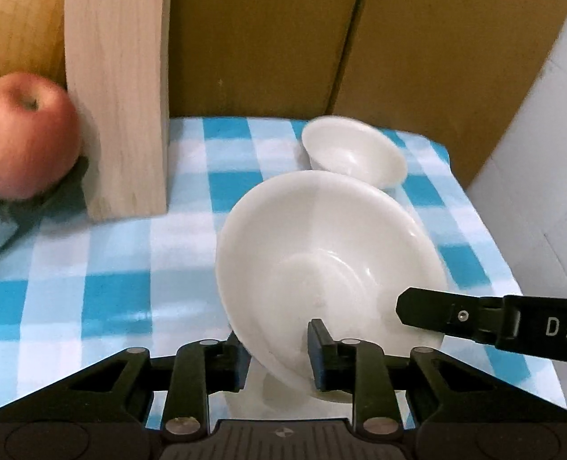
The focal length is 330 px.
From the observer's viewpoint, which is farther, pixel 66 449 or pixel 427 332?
pixel 427 332

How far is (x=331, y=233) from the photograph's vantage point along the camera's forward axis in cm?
17.5

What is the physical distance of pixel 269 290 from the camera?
0.156m

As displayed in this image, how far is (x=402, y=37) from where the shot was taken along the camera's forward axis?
0.354 metres

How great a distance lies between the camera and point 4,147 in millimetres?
131

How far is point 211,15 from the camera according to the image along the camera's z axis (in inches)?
11.81

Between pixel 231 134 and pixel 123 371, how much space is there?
33.6 centimetres

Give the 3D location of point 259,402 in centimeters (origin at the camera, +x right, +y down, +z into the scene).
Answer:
(-1.5, 11.1, 19.6)

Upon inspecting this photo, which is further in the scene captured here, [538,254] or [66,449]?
[538,254]

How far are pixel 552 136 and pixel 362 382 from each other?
593 mm

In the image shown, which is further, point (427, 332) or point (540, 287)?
point (540, 287)

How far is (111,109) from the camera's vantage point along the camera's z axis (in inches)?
8.28

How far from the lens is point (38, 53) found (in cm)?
16.7

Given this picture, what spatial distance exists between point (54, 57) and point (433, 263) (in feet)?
0.929

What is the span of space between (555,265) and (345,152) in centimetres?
42.4

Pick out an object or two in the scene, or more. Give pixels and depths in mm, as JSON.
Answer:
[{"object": "red apple", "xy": [19, 135], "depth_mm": 134}, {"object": "white plate", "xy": [329, 254], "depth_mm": 178}, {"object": "small white bowl", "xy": [351, 151], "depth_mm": 372}, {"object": "wooden knife block", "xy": [119, 88], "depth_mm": 203}, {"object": "blue-checked tablecloth", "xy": [104, 301], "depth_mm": 222}]

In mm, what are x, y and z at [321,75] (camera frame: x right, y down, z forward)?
(47, -193, 389)

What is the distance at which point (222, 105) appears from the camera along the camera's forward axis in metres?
0.394
